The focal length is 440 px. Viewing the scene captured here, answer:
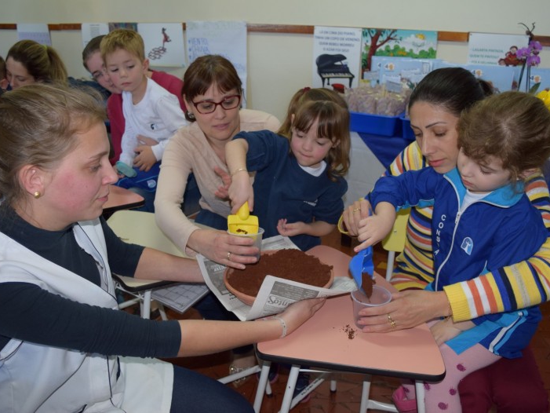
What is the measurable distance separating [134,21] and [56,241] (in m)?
3.83

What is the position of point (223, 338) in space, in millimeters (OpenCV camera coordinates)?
(-133, 341, 1144)

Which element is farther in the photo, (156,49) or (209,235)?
(156,49)

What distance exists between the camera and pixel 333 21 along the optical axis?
11.6ft

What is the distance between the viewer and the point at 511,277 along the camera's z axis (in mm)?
1186

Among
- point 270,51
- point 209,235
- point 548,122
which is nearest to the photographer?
point 548,122

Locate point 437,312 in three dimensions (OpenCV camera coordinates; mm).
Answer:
(448, 291, 1228)

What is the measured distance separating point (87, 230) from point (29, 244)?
220 mm

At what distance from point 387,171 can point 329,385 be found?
3.50 feet

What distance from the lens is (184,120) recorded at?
2.87 m

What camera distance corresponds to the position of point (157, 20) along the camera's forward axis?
167 inches

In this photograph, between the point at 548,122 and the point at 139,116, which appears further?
the point at 139,116

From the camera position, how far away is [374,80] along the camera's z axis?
9.94 ft

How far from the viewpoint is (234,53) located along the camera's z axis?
156 inches

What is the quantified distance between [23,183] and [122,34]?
236cm

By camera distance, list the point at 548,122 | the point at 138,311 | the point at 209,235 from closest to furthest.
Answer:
the point at 548,122
the point at 209,235
the point at 138,311

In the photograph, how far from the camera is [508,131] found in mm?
1200

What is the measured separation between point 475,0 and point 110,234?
292 cm

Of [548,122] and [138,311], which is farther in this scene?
[138,311]

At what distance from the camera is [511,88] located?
268 centimetres

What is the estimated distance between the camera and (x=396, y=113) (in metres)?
2.72

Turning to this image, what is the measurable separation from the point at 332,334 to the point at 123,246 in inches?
29.8

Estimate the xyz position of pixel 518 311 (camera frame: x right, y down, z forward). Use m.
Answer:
(0.70, 0.30, 1.28)
